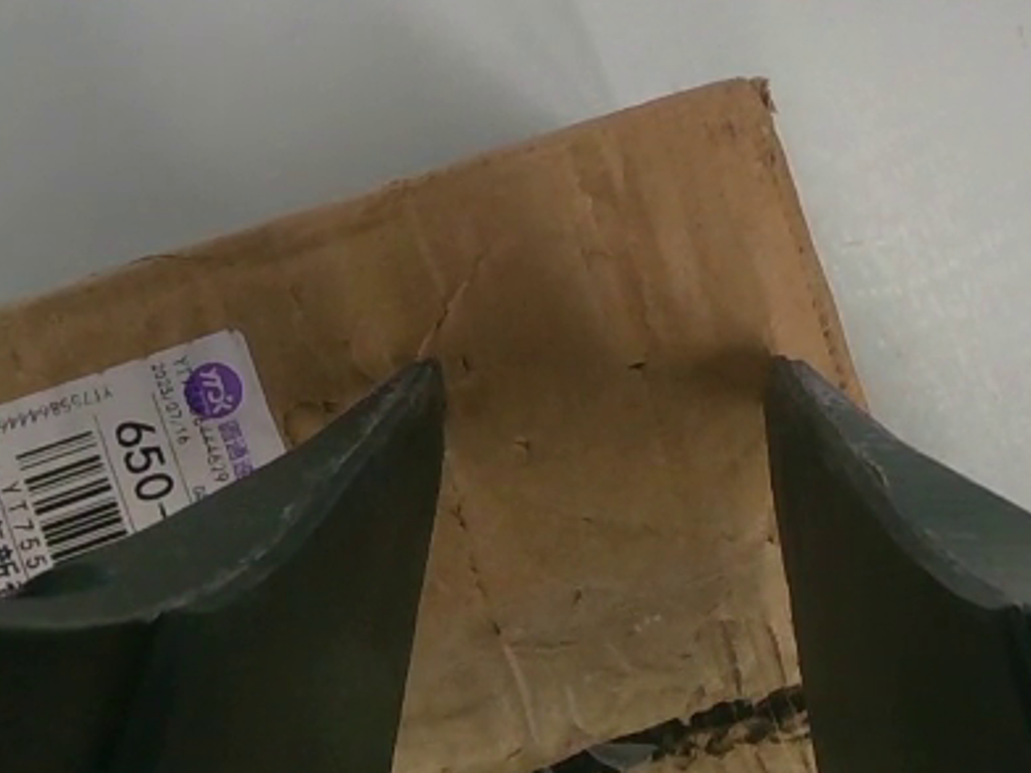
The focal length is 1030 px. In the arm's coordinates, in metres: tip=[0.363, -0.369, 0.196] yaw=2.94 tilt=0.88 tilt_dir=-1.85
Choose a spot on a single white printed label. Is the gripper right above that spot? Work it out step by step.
Single white printed label: pixel (24, 485)
Going straight down, the gripper lands at: (596, 360)
Error right in the image: about -0.083 m
Error up in the image: about -0.017 m
Image right, in the arm's axes = (cos(yaw), sin(yaw)) = (cos(2.94), sin(2.94)) = (-0.980, 0.200)
Image up, in the arm's axes = (-sin(yaw), cos(yaw)) = (-0.200, -0.980)
Move = error right * image right + error up * image up = -0.083 * (-0.980, 0.200) + (-0.017) * (-0.200, -0.980) = (0.085, 0.000) m
Goal = tip + move = (0.363, -0.369) + (0.085, 0.000) = (0.448, -0.369) m
Length of the move = sqrt(0.085^2 + 0.000^2) = 0.085 m
Lined up (within 0.02 m)? 0.085 >= 0.02, so no
